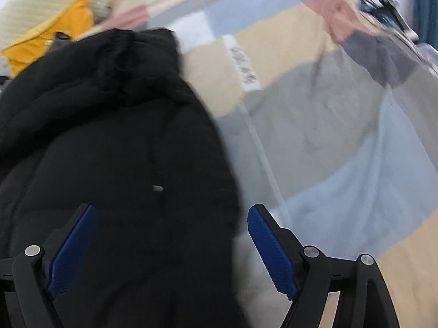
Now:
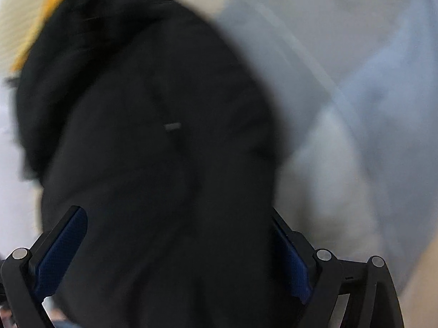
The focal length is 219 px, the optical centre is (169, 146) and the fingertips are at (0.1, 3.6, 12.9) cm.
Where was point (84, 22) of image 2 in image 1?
[116, 69]
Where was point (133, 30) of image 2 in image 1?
[148, 96]
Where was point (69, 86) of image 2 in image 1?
[73, 112]
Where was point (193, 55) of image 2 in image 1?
[198, 147]
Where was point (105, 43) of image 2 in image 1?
[120, 94]
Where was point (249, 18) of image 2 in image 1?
[242, 133]
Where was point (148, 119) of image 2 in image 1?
[140, 174]
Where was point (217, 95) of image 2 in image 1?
[206, 181]
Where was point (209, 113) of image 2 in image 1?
[196, 191]
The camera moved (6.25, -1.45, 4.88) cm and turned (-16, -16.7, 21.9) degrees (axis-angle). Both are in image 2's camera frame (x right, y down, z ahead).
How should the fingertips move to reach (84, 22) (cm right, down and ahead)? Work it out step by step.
Match in image 1: (116, 69)
Lens distortion: too large to triangulate
Depth ≈ 24.6 cm
Right of the camera ≈ -11.5 cm
Down from the camera ≈ -16.7 cm
From the fingertips = (right, down, depth) − fingertips = (-11.5, -16.7, 24.6) − (0.1, 3.6, 12.9) = (-11.6, -20.3, 11.7) cm
Is that point where the fingertips would close? no
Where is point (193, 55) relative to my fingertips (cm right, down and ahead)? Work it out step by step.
Match in image 1: (198, 147)
Lens distortion: small
Corrected for the turn = (198, 147) rotated by (16, 16.7, -21.9) degrees = (255, 57)
Parallax in x = 255 − 193 = 62 px
Pixels from centre = 255 − 169 = 86 px
Depth = (focal length × move right − pixels from centre × move ahead) ÷ parallax = (219 × 6.25 − 86 × 4.88) ÷ 62 = (1368.75 − 419.68) ÷ 62 = 949.07 ÷ 62 = 15.3 cm
Right of the camera ≈ 1.8 cm
Down from the camera ≈ -6.7 cm
From the fingertips = (right, down, depth) − fingertips = (1.8, -6.7, 15.3) − (0.1, 3.6, 12.9) = (1.7, -10.3, 2.4) cm
Is that point where the fingertips would close? no
